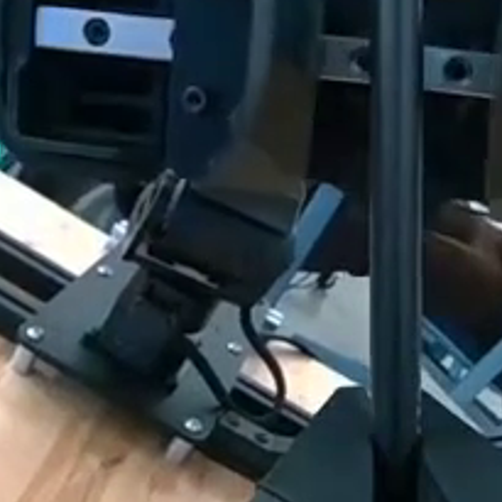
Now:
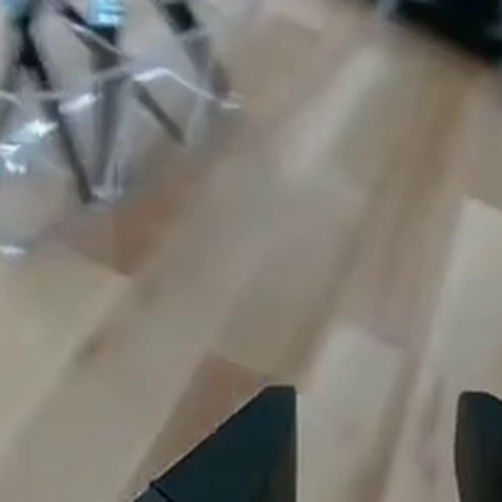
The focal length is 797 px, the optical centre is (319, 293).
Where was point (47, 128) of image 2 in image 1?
out of view
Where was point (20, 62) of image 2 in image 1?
out of view
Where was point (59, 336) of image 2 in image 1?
out of view
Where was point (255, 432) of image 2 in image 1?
on the gripper
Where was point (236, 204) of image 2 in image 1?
out of view
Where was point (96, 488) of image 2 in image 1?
out of view
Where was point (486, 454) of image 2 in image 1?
on the gripper
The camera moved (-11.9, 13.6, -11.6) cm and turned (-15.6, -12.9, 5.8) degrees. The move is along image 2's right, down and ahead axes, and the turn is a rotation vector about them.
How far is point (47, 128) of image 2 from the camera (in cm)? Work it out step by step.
Match in image 1: out of view, so can't triangulate
Depth ≈ 36.2 cm
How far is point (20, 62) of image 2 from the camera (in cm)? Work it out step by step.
Match in image 1: out of view, so can't triangulate
Depth ≈ 32.5 cm
